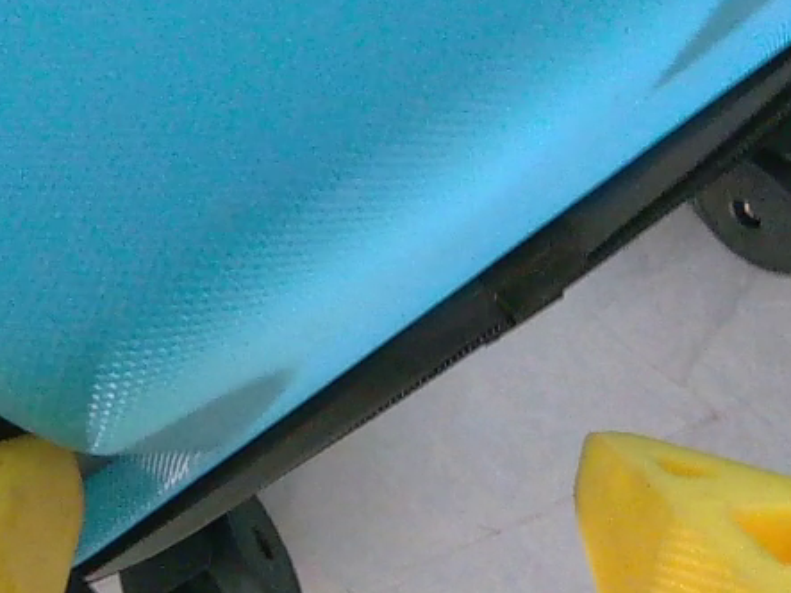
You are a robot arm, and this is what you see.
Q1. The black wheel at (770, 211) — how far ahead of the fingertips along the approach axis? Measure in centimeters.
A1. 15.1 centimeters along the approach axis.

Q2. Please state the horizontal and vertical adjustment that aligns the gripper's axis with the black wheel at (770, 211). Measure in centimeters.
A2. It's 15.7 centimeters to the right and 3.7 centimeters down in the gripper's frame.

